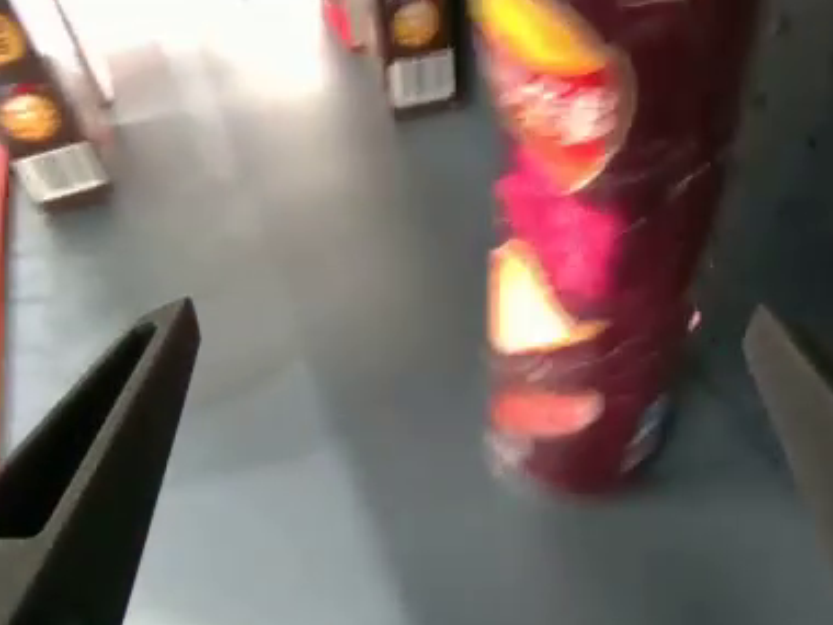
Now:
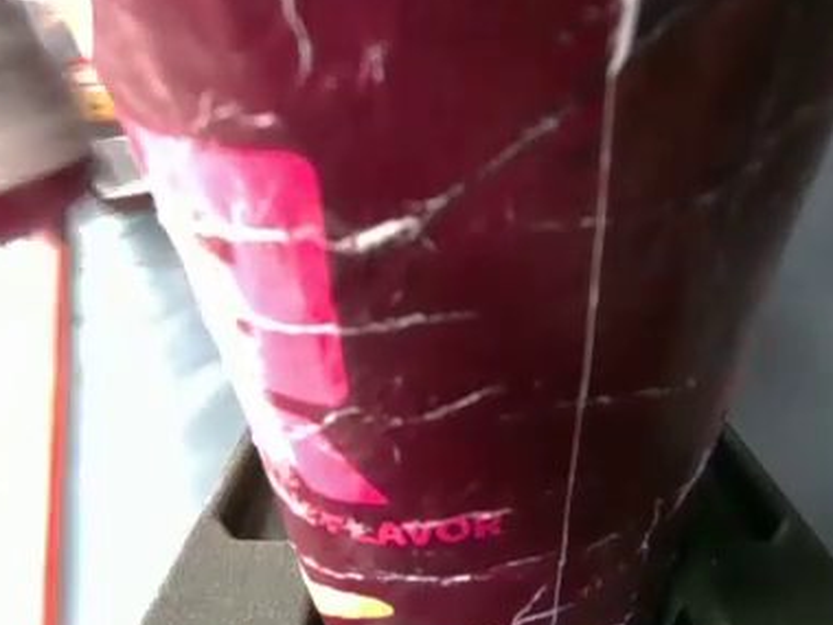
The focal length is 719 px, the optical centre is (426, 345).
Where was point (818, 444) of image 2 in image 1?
hidden
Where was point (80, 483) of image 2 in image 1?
[24, 416]
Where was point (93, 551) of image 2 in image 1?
hidden
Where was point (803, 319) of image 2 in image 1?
hidden
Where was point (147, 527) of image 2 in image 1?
hidden
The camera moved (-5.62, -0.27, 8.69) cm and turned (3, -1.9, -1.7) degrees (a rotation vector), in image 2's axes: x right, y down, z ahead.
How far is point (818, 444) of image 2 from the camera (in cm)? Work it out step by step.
In image 1: hidden, so can't triangulate
Depth ≈ 21.8 cm
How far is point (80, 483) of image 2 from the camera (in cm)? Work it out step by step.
In image 1: (24, 416)
Lens distortion: small
Corrected for the turn = (24, 416) rotated by (-3, 1.9, 1.7) degrees = (50, 441)
Parallax in y = 441 − 483 = -42 px
Pixels from centre = 441 − 345 = 96 px
Depth = (focal length × move down − pixels from centre × move ahead) ÷ parallax = (719 × (-0.27) − 96 × 8.69) ÷ (-42) = (-194.13 − 834.24) ÷ (-42) = -1028.37 ÷ (-42) = 24.5 cm
